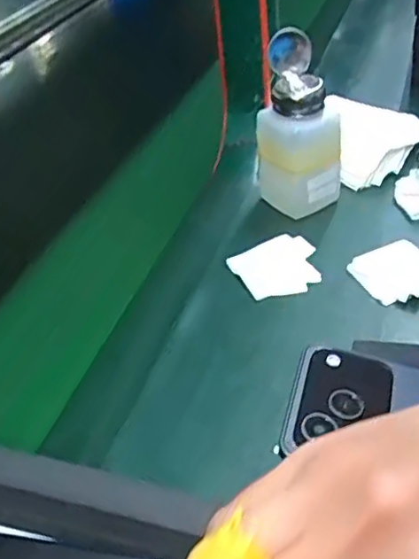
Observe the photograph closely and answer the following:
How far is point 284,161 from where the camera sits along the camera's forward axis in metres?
0.483

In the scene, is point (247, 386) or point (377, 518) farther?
point (247, 386)

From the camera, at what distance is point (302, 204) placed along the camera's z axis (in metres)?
0.502

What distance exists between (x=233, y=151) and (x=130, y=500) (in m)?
0.367

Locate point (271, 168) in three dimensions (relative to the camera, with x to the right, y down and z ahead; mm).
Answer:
(51, -89, 510)

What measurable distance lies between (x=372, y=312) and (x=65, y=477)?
22.5 cm

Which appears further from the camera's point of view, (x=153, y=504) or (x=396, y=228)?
(x=396, y=228)

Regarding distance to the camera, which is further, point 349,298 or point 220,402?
point 349,298

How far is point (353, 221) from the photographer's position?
0.496 m

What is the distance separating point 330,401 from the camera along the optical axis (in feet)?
0.994

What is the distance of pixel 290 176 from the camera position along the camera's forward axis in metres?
0.492

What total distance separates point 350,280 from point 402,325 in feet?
0.173

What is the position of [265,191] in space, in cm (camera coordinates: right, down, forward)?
(4.8, -7.3, 52.9)

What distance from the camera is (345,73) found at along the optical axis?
704 mm

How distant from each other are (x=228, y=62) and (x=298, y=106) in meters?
0.124

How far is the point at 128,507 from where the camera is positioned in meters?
0.288

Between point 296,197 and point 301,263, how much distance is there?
0.205 ft

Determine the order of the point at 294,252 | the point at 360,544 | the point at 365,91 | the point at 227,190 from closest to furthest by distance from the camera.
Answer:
1. the point at 360,544
2. the point at 294,252
3. the point at 227,190
4. the point at 365,91

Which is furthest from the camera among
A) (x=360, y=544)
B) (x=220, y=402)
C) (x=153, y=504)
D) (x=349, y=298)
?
(x=349, y=298)

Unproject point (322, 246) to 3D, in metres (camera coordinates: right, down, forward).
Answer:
(0.085, -0.025, 0.471)

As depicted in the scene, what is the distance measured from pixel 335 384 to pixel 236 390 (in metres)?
0.093

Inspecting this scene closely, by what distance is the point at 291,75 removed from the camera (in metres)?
0.474

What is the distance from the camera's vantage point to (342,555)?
154 millimetres
